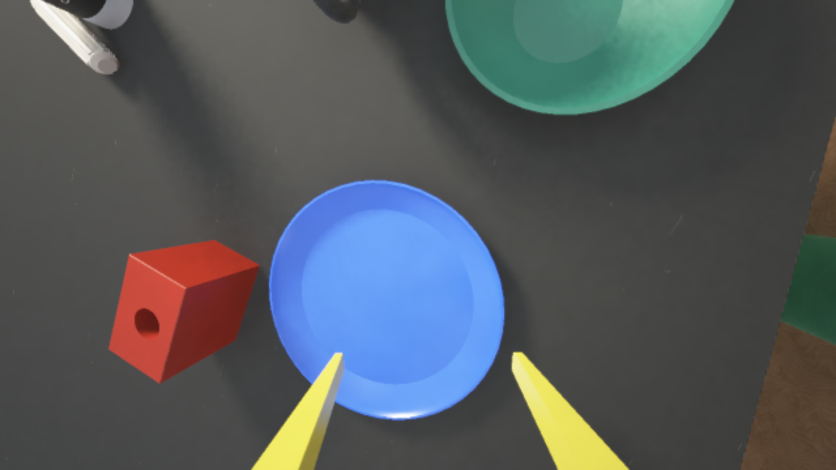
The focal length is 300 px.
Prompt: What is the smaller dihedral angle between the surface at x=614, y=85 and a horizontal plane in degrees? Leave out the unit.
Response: 46

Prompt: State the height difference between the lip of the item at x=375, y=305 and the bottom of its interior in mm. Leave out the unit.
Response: 12

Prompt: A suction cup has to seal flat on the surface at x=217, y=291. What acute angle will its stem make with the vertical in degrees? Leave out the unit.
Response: 90

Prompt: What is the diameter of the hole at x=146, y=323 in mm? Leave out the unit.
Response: 20

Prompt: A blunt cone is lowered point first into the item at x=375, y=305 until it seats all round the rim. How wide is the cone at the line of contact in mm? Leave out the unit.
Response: 162

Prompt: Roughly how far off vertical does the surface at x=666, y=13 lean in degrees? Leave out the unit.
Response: 49

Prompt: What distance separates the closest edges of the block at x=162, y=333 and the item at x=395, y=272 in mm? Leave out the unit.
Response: 20

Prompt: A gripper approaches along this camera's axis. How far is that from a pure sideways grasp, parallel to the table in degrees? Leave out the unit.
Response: 75

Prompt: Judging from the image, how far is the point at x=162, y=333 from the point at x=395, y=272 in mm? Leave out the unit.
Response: 148

